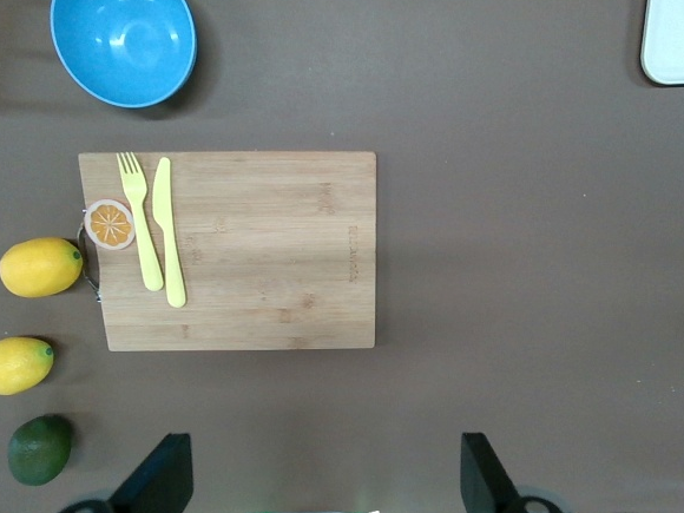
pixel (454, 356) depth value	23.0 in.
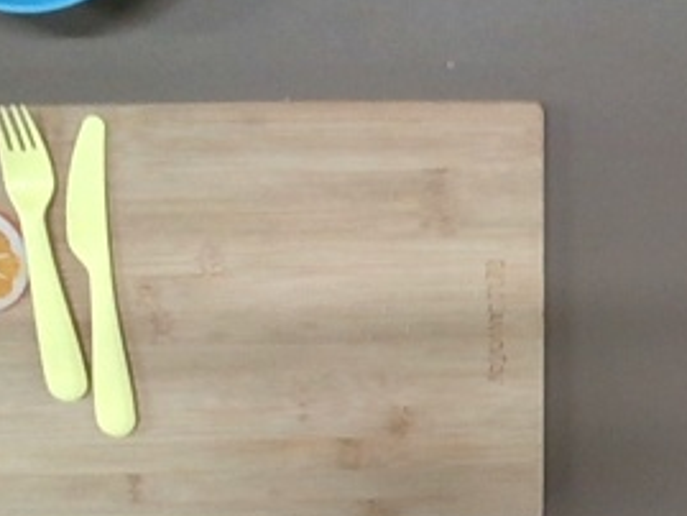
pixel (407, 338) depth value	21.4 in.
